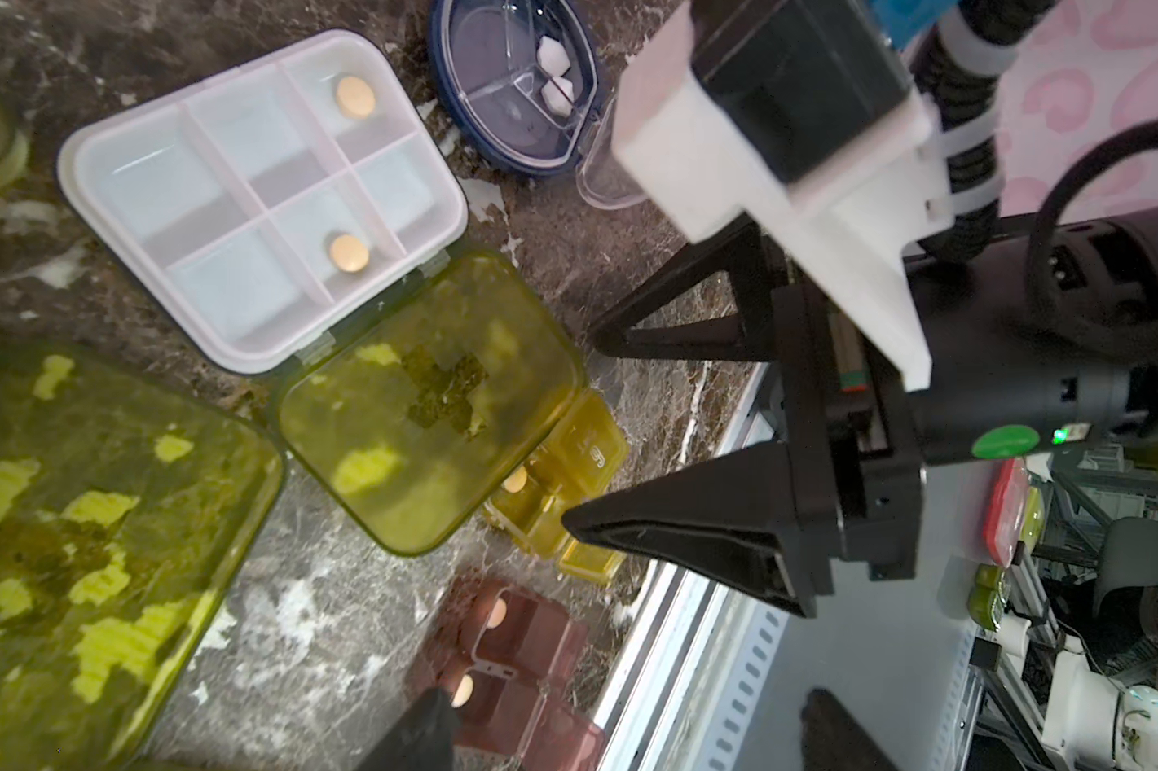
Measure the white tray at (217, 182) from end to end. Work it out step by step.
True size: about 9.3 cm
Endpoints: (136, 275), (405, 93)
Apparent size = sqrt((405 - 136)^2 + (275 - 93)^2) = 325 px
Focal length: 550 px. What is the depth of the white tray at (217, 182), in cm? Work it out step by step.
Depth = focal length * true size / apparent size = 550 * 9.3 / 325 = 15.7 cm
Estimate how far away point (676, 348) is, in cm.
22.1
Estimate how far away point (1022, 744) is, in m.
0.786
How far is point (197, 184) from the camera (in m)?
0.147
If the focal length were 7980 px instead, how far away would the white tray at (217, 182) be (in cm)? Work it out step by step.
Depth = focal length * true size / apparent size = 7980 * 9.3 / 325 = 228.4 cm
